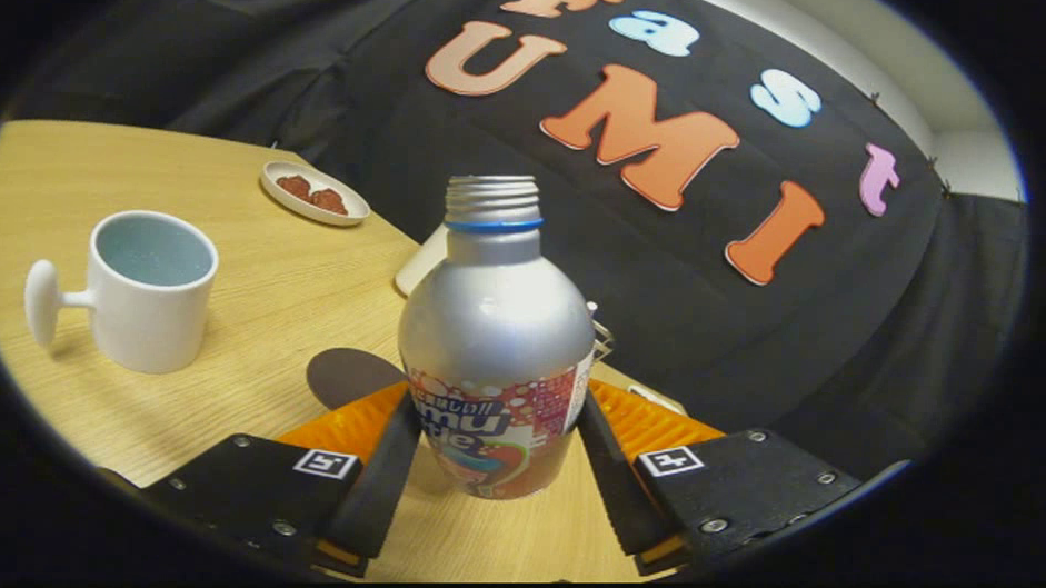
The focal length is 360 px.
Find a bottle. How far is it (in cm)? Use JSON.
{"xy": [496, 319], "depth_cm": 9.4}
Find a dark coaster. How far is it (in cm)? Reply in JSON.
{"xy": [348, 372], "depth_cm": 27.5}
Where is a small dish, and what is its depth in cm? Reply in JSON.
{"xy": [279, 169], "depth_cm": 53.6}
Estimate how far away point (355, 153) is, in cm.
97.6
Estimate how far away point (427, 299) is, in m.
0.10
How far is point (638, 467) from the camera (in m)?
0.07
